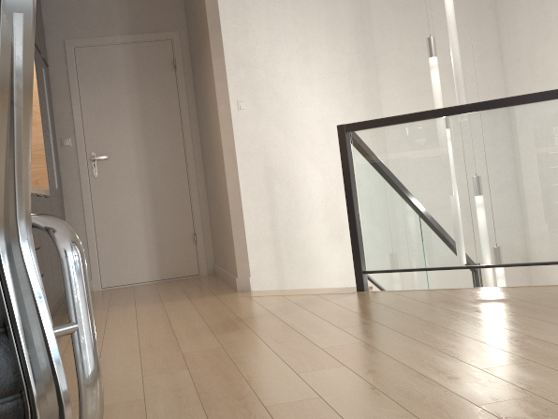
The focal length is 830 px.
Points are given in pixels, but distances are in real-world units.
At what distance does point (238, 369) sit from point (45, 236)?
2.37 metres

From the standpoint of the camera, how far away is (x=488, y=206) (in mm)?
4500

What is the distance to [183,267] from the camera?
717 centimetres

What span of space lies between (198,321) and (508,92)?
4363mm

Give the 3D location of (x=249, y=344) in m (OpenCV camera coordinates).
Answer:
(-0.13, 0.59, 3.69)

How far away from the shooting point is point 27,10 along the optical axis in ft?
2.34

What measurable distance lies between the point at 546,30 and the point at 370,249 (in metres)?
3.10

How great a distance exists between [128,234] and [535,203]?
380 centimetres

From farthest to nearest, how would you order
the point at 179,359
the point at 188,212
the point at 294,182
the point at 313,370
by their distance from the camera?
the point at 188,212
the point at 294,182
the point at 179,359
the point at 313,370

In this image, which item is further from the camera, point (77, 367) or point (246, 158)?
point (246, 158)

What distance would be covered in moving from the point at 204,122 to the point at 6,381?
236 inches

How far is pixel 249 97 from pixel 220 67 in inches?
12.4

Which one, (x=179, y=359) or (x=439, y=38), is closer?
(x=179, y=359)

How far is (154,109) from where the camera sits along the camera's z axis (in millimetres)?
7123

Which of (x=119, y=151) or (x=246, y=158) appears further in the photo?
(x=119, y=151)

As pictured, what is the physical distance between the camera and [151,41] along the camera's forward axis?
712 cm

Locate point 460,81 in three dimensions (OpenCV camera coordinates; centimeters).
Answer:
(123, -87, 562)

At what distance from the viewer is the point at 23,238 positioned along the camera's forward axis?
744 millimetres

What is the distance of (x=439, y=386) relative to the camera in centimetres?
258

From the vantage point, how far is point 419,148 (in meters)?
4.69

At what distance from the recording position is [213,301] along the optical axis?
536cm

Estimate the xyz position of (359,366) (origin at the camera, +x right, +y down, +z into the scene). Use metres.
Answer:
(0.29, 0.56, 3.00)

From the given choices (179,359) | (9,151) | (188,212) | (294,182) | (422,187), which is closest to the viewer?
(9,151)
